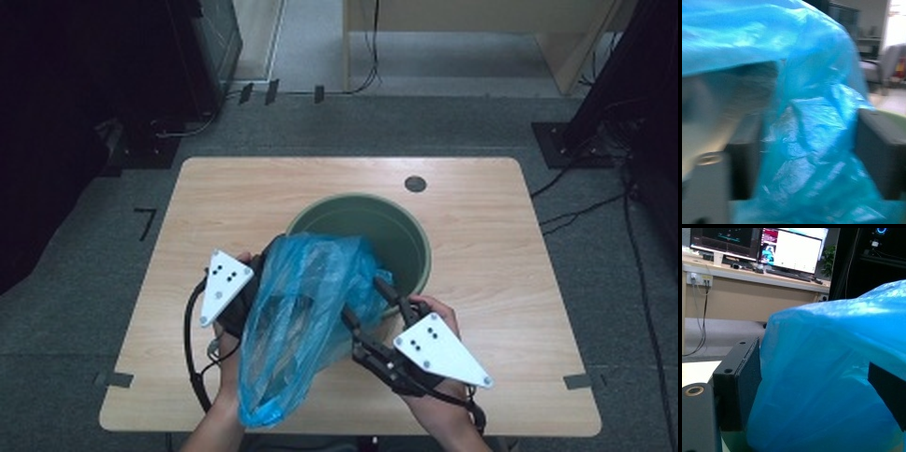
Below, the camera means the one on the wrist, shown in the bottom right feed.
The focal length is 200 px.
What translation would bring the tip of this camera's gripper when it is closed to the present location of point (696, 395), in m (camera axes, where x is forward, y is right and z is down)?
(-0.048, -0.043, 0.010)

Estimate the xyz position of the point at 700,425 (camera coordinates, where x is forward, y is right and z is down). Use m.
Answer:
(0.054, -0.025, 0.023)

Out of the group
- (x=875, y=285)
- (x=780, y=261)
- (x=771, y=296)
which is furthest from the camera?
(x=780, y=261)

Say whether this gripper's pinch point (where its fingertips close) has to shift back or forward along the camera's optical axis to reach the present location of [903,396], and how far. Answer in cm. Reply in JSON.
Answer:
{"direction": "back", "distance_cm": 3.8}

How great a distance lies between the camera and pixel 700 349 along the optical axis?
1807 millimetres

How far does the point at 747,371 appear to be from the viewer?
0.085 m

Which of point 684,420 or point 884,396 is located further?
point 884,396

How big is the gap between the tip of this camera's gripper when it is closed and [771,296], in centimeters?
172.3

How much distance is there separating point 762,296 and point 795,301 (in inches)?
13.39

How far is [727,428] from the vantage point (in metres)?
0.076

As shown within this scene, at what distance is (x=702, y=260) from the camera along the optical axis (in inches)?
62.66

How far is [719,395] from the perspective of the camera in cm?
7.3

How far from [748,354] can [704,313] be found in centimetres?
163.4

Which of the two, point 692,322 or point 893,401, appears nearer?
point 893,401

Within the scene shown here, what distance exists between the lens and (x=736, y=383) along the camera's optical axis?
73mm

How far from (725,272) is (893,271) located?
3.837 feet

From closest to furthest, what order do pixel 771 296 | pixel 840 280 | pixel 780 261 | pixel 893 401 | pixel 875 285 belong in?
pixel 893 401
pixel 875 285
pixel 840 280
pixel 771 296
pixel 780 261

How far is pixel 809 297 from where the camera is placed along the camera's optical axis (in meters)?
1.993

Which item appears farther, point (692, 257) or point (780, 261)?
point (780, 261)

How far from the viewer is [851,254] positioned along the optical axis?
4.822 ft

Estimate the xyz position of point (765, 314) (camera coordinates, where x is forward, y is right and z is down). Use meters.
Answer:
(1.838, -0.256, -0.232)

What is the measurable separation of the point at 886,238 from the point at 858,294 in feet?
1.363

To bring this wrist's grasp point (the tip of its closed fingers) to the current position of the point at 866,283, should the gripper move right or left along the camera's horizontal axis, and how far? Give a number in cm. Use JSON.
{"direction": "right", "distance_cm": 52.6}

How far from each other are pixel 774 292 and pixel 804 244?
689 millimetres

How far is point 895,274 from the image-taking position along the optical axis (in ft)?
4.189

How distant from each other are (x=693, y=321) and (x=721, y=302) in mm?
814

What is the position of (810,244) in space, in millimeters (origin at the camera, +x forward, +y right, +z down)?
(2071, 169, -983)
